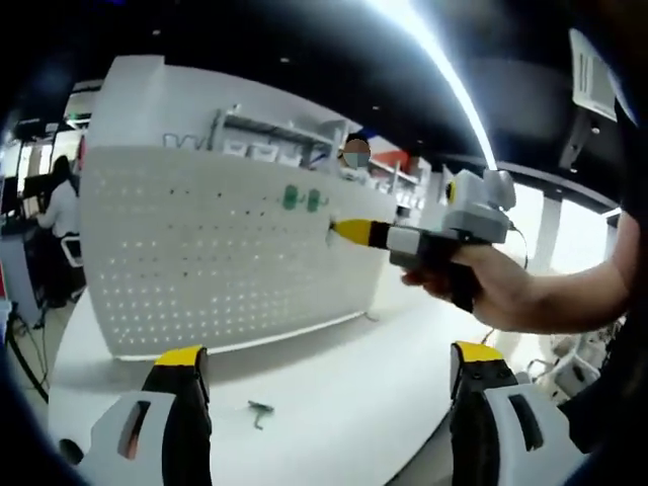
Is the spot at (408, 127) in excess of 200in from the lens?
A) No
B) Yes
A
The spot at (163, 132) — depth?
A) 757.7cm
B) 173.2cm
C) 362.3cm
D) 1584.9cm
B
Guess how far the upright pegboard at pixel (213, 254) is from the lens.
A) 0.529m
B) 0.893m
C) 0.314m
C
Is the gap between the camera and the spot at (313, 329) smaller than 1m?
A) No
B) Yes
B
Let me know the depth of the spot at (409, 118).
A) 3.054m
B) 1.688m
A
